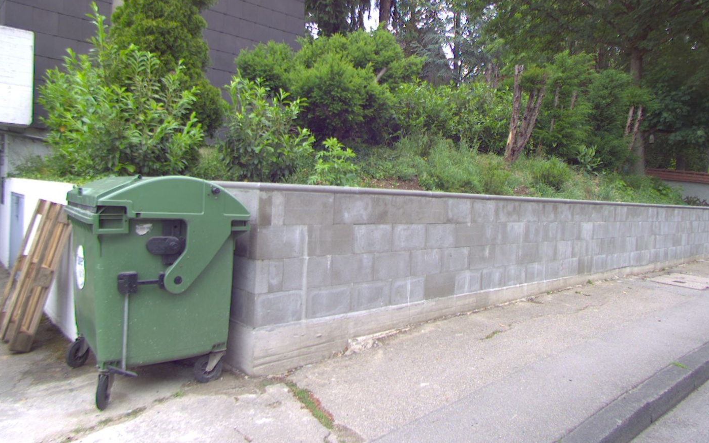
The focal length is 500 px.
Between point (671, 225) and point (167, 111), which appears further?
point (671, 225)

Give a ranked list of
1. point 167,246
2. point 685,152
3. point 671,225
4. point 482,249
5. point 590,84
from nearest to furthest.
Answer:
point 167,246, point 482,249, point 671,225, point 590,84, point 685,152

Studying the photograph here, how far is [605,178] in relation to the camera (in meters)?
13.0

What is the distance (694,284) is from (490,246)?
4.44 m

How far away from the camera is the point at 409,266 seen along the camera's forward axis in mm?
4939

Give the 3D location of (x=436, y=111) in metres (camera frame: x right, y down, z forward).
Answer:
(1.75, -2.27, 10.75)

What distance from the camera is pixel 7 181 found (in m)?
7.44

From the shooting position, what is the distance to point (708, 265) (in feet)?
34.4

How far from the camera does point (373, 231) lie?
456cm

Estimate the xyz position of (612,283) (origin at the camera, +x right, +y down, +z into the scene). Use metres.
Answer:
(3.79, 0.88, 7.55)

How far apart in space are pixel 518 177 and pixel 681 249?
12.2ft

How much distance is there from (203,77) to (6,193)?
169 inches

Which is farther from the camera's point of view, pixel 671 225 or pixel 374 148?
pixel 671 225

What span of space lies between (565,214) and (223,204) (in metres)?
5.21

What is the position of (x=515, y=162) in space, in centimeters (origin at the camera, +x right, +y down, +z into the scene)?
(352, -124, 1106)

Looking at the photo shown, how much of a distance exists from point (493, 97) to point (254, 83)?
8398 mm

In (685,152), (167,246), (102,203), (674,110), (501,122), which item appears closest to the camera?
(102,203)

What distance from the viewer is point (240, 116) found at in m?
5.44

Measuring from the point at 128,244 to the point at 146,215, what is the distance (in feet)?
0.70

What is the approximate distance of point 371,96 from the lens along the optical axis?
7115 millimetres

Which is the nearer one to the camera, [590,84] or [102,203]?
[102,203]

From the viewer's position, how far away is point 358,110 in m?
6.91

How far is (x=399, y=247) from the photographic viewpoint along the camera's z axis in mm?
4804
